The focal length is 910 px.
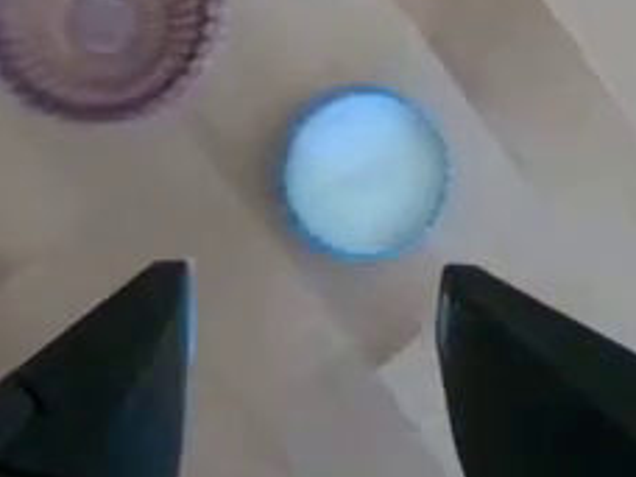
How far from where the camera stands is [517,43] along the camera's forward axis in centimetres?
35.4

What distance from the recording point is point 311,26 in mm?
339

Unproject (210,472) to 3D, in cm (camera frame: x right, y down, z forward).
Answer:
(-4.2, 8.9, 35.5)

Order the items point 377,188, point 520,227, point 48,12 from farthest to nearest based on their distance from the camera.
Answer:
point 520,227, point 377,188, point 48,12

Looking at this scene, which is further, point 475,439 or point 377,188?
point 377,188

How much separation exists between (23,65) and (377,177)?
131 millimetres

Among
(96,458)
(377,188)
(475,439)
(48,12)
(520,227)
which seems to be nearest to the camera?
(96,458)

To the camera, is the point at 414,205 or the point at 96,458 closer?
the point at 96,458

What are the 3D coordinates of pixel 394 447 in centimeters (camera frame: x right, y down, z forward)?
(2.9, 8.1, 36.8)

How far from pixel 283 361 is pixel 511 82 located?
140 millimetres

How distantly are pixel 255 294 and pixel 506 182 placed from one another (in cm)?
10.7

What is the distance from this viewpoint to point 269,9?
0.34 m

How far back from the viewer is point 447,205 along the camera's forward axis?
14.10 inches

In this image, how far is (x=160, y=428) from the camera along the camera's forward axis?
8.7 centimetres

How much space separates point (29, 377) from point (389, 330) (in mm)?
292

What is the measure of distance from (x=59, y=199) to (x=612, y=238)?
21.7 cm

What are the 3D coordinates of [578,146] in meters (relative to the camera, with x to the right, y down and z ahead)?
(0.102, -0.037, 0.365)

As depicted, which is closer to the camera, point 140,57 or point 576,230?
point 140,57

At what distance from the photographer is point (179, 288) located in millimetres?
99

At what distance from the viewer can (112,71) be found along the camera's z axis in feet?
0.81

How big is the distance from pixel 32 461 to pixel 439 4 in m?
0.31

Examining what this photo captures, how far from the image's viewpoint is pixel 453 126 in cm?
35.4

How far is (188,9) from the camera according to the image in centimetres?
24.8
